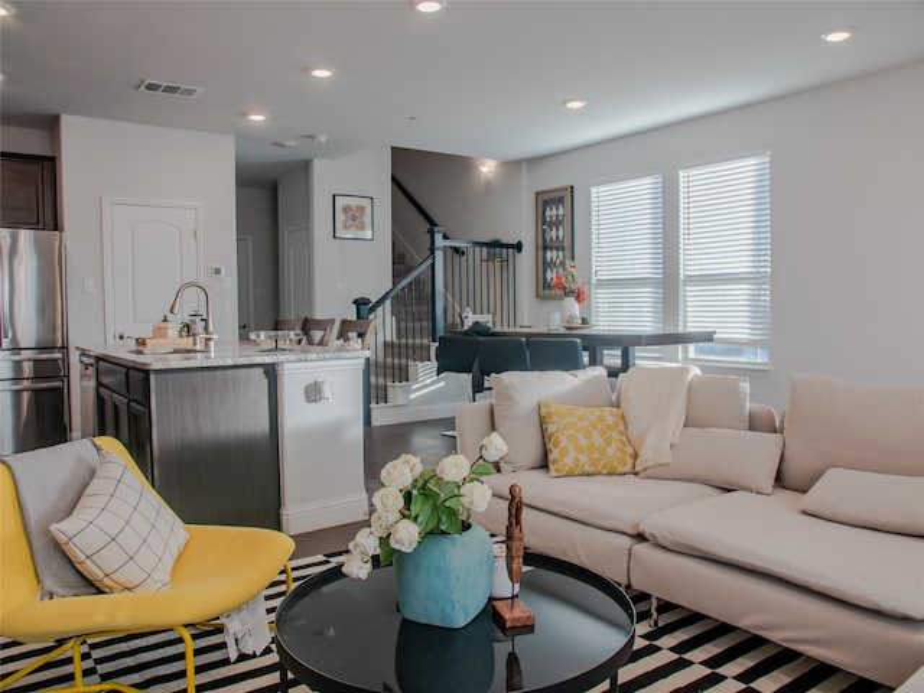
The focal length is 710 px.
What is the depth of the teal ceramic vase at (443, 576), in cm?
165.3
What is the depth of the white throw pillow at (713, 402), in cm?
311.4
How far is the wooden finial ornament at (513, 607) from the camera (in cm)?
170.3
